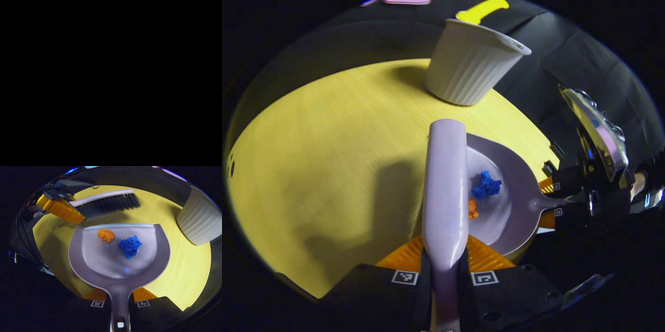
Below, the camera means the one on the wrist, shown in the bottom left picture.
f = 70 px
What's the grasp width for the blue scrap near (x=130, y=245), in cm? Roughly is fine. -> 4 cm wide.
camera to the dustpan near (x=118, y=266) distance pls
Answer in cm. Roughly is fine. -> It's 15 cm away.
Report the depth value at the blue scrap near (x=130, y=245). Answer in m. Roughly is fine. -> Depth: 0.15 m.
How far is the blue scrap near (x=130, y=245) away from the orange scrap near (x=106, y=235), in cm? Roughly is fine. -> Best guess: 6 cm.
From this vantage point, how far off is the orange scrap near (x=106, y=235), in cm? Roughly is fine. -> The depth is 16 cm.
